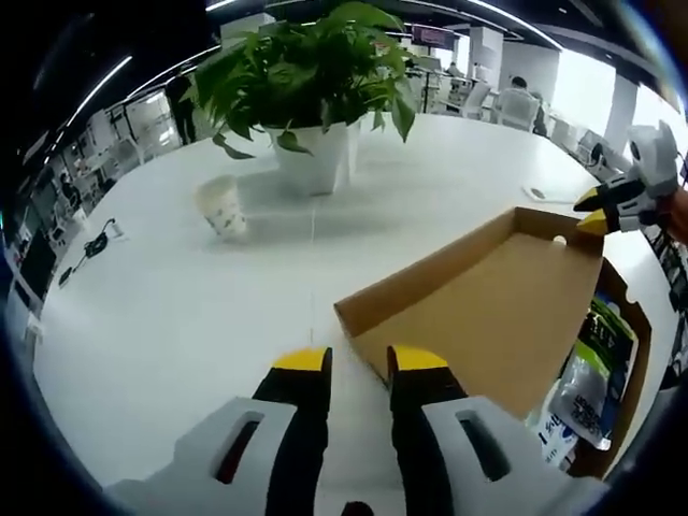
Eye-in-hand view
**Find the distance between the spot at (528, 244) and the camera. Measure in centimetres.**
24 centimetres

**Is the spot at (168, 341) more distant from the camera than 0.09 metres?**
Yes

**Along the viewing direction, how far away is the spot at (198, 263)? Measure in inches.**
11 inches

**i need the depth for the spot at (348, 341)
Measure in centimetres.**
21 centimetres

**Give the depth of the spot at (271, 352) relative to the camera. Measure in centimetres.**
20 centimetres

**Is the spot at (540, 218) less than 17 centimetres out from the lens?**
No

